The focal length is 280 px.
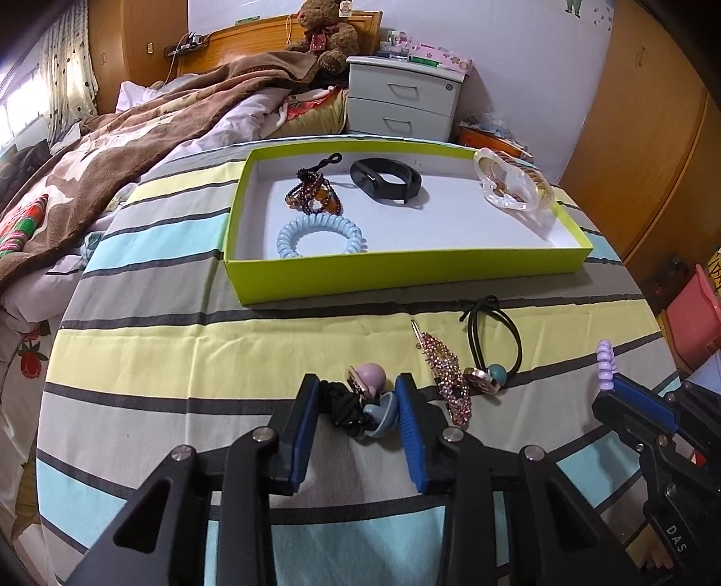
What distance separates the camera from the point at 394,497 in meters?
0.099

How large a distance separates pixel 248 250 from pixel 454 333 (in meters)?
0.136

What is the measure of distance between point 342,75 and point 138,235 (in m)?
1.012

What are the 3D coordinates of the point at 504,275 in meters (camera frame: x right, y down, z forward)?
(0.103, -0.025, 0.173)

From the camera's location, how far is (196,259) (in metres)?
0.166

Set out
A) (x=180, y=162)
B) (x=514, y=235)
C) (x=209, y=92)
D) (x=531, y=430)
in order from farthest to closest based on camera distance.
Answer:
(x=209, y=92)
(x=180, y=162)
(x=514, y=235)
(x=531, y=430)

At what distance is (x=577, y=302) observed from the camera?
174mm

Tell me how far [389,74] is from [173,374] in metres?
1.004

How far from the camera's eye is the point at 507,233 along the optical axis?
209 mm

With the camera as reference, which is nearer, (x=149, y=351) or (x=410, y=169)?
(x=149, y=351)

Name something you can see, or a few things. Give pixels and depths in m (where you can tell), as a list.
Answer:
- sparkly pink hair clip (444, 372): 0.131 m
- blue spiral tie (320, 237)
- pink bin (694, 311)
- teal bead (497, 374): 0.125 m
- clear case (512, 185)
- beaded bracelet (313, 196)

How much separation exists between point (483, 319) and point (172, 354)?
0.182m

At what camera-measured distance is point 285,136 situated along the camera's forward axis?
26.22 inches

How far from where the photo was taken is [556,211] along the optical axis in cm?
20.4

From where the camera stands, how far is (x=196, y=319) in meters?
0.140

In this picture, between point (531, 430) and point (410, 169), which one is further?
point (410, 169)

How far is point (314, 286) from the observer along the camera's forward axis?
145 mm

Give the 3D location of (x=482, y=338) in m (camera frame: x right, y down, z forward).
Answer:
(0.073, 0.016, 0.149)
